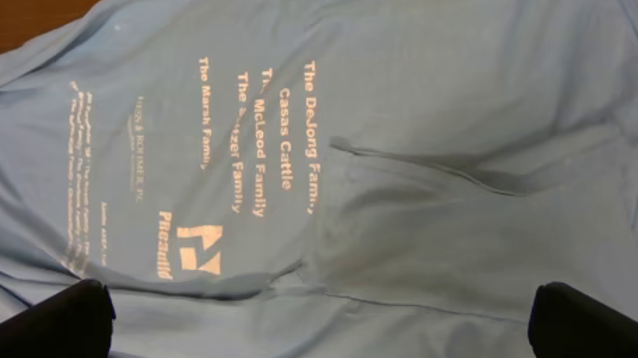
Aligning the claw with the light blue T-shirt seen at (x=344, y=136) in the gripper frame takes 0.016 meters to the right and 0.064 meters down.
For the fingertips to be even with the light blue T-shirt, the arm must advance 0.229 meters.
